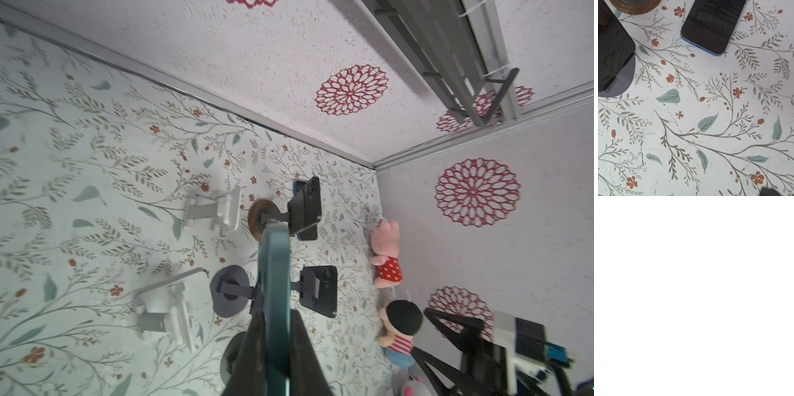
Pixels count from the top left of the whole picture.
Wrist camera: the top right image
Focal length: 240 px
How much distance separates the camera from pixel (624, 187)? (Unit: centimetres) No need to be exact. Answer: 31
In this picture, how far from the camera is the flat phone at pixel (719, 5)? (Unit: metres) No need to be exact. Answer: 0.36
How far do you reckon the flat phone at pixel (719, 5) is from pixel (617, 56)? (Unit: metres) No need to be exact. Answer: 0.18
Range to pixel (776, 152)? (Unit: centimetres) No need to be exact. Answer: 35
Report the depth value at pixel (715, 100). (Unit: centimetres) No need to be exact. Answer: 35
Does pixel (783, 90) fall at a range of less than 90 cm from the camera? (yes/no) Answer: Yes.
